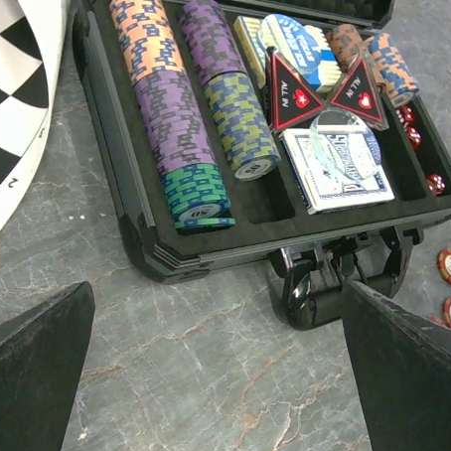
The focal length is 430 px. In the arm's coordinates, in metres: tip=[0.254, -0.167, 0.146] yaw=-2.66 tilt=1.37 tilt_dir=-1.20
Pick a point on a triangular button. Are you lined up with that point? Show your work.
Triangular button: pixel (298, 104)
Spot straight below the gripper: (117, 361)
Error right in the image ≈ 0.103 m
Error up in the image ≈ 0.186 m
Image right, in the arm's axes = (cos(yaw), sin(yaw)) = (cos(-2.66), sin(-2.66)) = (-0.886, -0.463)
Image up, in the arm's axes = (-sin(yaw), cos(yaw)) = (0.463, -0.886)
Move = error right * image right + error up * image up = 0.103 * (-0.886, -0.463) + 0.186 * (0.463, -0.886) = (-0.005, -0.212) m
New position = tip + move = (0.254, -0.167) + (-0.005, -0.212) = (0.249, -0.379) m
Distance to move = sqrt((-0.005)^2 + (-0.212)^2) = 0.212 m
Lined up (within 0.02 m)? 0.212 >= 0.02, so no
